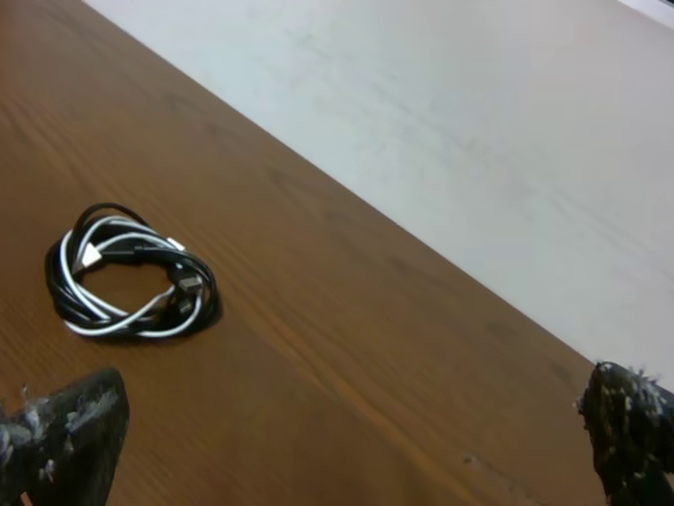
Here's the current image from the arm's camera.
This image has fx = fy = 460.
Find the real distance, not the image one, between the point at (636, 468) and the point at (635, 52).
53.6 centimeters.
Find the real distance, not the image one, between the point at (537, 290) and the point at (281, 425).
41.6 centimeters.
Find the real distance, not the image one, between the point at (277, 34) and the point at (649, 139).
49.1 centimeters.
